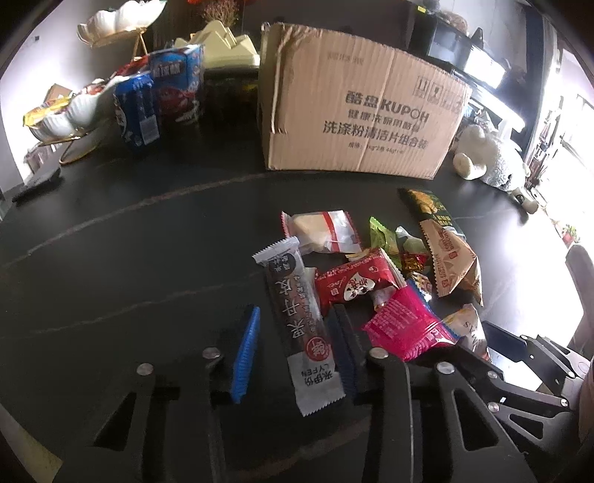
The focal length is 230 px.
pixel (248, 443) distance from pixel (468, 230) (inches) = 12
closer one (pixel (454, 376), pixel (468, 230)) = pixel (454, 376)
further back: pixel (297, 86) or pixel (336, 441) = pixel (297, 86)
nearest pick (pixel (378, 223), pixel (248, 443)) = pixel (248, 443)
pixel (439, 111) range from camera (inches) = 7
